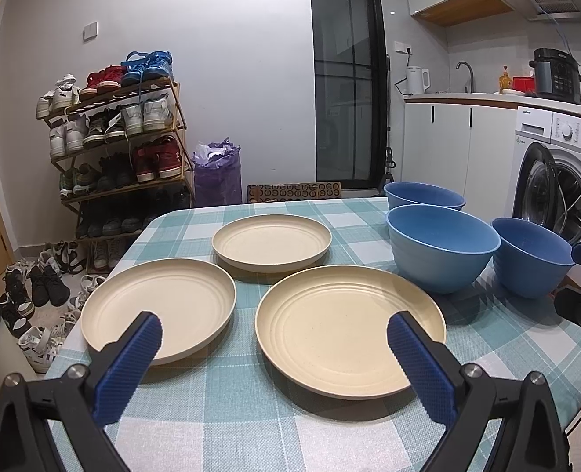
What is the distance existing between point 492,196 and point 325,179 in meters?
1.30

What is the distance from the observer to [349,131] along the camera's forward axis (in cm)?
200.2

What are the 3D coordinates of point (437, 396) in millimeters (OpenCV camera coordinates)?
(47, 50, 65)

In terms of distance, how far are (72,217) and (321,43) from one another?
6.938 ft

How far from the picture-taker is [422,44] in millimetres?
1707

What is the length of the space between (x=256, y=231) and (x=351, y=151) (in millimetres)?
1795

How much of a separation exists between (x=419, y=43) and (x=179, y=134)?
2118 millimetres

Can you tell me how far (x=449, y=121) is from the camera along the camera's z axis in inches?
56.93

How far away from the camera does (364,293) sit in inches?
12.76

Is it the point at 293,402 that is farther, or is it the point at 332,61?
the point at 332,61

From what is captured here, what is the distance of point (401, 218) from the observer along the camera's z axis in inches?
15.16

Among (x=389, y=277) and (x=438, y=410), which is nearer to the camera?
(x=438, y=410)

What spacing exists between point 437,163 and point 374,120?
2.076 feet

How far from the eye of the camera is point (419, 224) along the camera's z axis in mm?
394

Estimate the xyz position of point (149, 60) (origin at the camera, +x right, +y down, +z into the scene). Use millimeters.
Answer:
(-603, -769, 872)

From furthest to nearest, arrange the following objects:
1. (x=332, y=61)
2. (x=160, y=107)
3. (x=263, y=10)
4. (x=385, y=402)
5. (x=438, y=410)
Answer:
(x=332, y=61) → (x=263, y=10) → (x=160, y=107) → (x=385, y=402) → (x=438, y=410)

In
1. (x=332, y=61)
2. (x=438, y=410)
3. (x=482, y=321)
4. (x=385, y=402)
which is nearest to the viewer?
(x=438, y=410)

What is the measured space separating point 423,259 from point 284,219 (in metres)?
0.30

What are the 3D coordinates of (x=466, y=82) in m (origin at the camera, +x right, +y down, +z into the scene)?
(1.514, -1.277, 1.644)

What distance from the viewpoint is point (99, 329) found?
0.24 meters

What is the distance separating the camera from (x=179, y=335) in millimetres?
264

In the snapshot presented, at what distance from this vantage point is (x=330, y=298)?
0.32m

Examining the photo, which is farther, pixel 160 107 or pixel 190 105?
pixel 190 105
